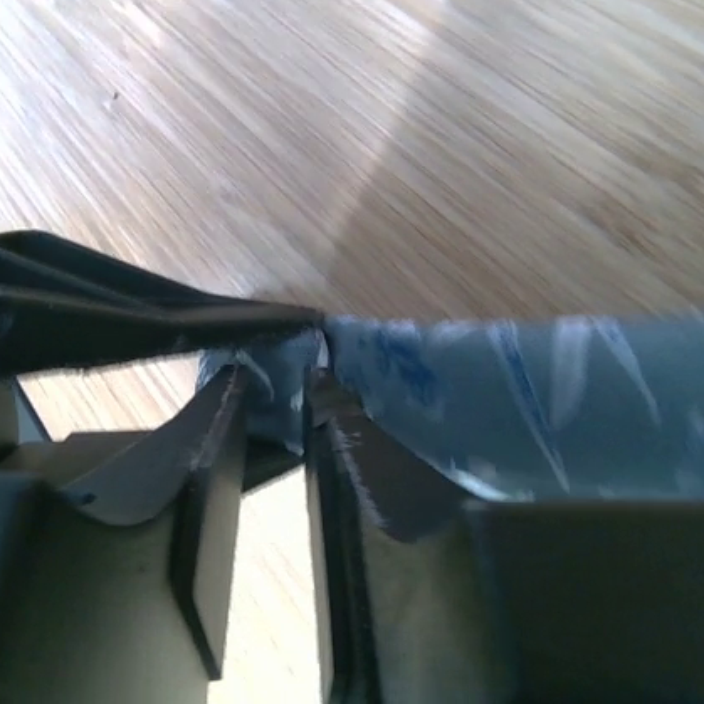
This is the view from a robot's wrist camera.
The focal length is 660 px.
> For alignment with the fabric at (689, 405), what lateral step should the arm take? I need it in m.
right: 0.062
